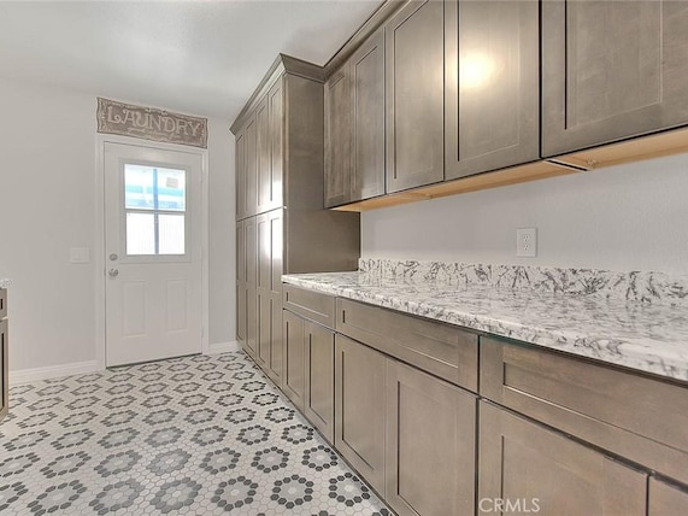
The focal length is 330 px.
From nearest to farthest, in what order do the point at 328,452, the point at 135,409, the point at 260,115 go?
the point at 328,452 < the point at 135,409 < the point at 260,115

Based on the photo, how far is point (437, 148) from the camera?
1.49m

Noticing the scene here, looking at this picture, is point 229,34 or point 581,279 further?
point 229,34

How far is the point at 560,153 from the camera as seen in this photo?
3.58ft

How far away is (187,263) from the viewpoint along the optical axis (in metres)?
3.32

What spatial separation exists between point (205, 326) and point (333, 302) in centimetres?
229

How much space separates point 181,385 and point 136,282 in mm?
1124

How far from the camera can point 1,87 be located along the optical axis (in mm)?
2567

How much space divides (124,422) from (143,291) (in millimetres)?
1409

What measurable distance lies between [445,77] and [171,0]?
1.54 metres

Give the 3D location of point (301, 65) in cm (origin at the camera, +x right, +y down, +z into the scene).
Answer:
(-30, -132, 228)

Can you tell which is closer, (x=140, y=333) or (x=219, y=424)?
(x=219, y=424)

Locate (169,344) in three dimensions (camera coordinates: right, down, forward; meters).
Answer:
(-1.74, 0.86, 3.24)

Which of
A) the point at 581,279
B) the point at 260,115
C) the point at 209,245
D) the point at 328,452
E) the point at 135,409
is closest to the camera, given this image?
the point at 581,279

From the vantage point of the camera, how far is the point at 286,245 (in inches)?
89.9

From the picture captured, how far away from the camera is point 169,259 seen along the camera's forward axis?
3.23 meters

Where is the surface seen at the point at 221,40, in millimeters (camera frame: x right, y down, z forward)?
(-800, -1408, 2120)

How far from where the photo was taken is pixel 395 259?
7.13 feet

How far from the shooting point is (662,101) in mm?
881

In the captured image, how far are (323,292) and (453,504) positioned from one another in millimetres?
1014

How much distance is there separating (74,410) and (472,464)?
8.43 feet

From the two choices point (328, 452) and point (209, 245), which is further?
point (209, 245)

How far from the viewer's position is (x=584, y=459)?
2.38 ft
